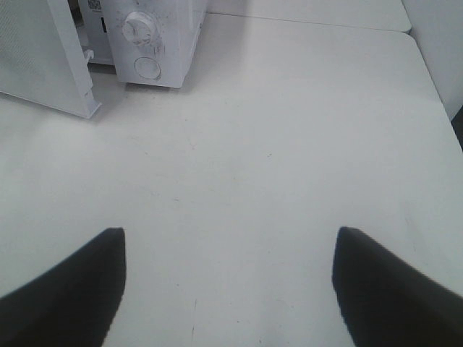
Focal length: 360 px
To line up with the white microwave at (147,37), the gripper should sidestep left.
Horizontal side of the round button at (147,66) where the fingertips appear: right
